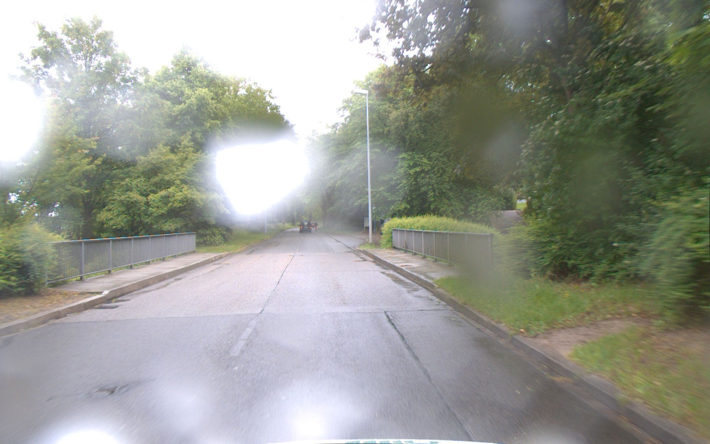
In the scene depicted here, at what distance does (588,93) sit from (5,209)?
11.8 m

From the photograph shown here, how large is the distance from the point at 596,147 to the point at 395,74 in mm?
5710

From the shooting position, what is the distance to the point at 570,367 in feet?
20.2

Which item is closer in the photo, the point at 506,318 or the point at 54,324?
the point at 506,318

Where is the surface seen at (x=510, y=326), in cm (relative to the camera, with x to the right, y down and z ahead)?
(211, 145, 842)

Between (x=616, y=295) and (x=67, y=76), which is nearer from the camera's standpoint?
(x=616, y=295)

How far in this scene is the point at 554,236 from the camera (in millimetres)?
11918

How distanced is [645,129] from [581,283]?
294 centimetres

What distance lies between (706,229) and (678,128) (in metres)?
4.42

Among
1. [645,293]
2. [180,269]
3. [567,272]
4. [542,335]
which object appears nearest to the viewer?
[542,335]

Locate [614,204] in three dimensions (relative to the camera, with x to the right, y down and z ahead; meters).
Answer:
(4.93, -0.25, 11.62)

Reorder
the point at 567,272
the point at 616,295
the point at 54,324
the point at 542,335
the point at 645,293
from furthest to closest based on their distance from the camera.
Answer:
the point at 567,272, the point at 54,324, the point at 616,295, the point at 645,293, the point at 542,335

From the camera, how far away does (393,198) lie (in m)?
37.3

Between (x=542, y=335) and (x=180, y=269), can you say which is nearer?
(x=542, y=335)

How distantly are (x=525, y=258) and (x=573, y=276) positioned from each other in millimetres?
1352

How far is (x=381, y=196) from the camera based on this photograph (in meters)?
38.0

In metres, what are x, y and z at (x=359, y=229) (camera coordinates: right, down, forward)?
(-0.17, 1.43, 77.46)

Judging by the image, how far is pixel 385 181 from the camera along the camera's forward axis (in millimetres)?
38546

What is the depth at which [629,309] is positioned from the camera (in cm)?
812

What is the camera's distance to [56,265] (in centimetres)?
1373

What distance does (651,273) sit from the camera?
6831mm

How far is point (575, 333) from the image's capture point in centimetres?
746

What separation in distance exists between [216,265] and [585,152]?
16653 mm
